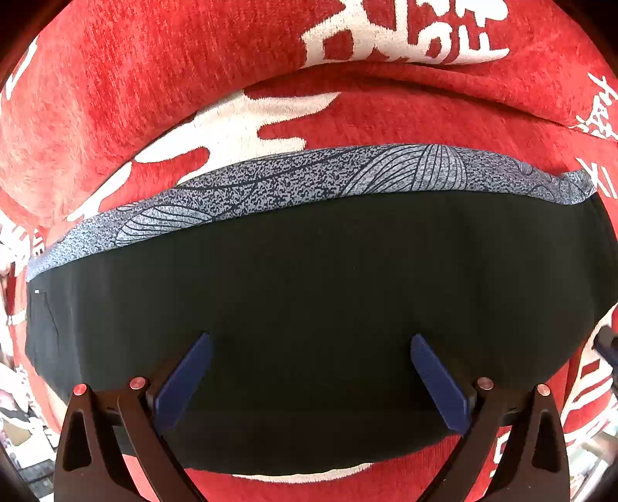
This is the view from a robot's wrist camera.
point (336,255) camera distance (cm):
13.1
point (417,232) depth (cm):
12.9
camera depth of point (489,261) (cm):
12.1
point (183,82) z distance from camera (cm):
11.1
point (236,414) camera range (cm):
11.8
